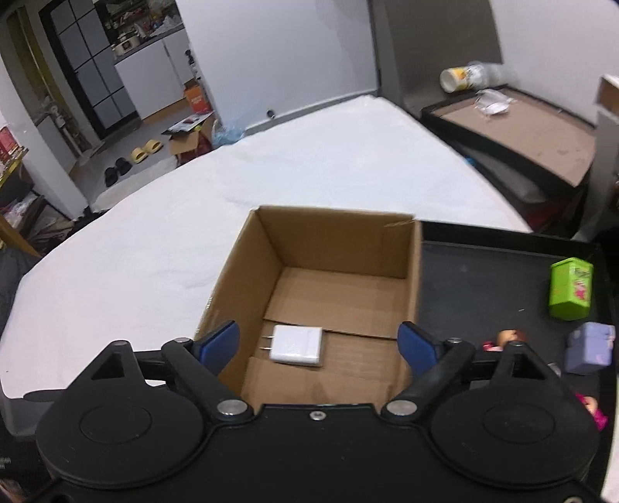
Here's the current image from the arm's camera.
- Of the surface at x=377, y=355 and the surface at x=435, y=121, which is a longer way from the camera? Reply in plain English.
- Of the surface at x=377, y=355 and the surface at x=435, y=121, the camera is farther from the surface at x=435, y=121.
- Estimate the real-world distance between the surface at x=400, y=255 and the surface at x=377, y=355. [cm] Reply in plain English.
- A string stretched from the surface at x=400, y=255 to the surface at x=377, y=355 would measure 9.4 centimetres.
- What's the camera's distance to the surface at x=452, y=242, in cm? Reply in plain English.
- The estimated depth of the surface at x=452, y=242 from the camera is 30.1 centimetres.
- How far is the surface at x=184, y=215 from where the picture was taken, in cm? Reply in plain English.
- Looking through the camera, the surface at x=184, y=215 is about 44.5 centimetres away.
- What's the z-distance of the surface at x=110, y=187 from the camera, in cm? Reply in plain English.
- The surface at x=110, y=187 is at a depth of 152.1 centimetres.
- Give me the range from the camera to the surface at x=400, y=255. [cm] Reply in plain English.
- Along the camera's viewing axis, the surface at x=400, y=255 is 25.4 centimetres out.
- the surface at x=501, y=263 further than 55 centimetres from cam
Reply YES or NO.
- NO
